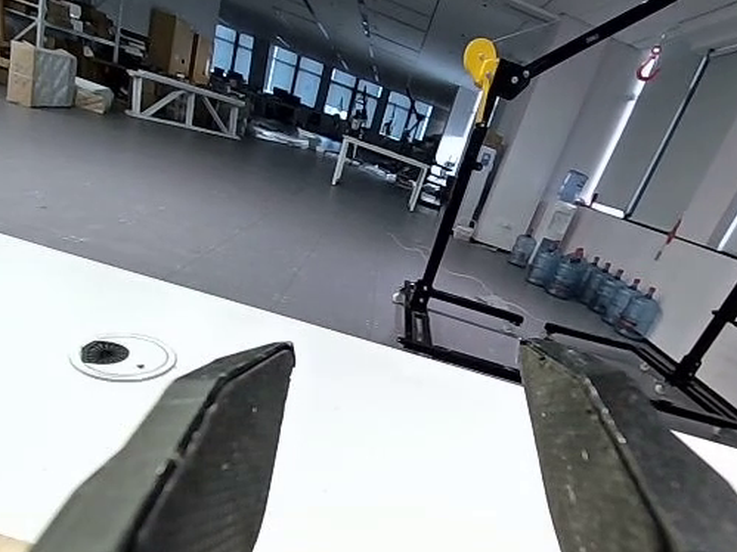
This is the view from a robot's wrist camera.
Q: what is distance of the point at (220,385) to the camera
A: 7.1 cm
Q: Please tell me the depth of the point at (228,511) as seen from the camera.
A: 6.7 cm
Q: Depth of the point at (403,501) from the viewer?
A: 25.3 cm
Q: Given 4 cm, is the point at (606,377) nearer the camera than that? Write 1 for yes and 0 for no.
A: 0
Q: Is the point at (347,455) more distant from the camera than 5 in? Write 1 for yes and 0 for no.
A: 1
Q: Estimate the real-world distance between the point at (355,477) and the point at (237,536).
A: 20.8 cm
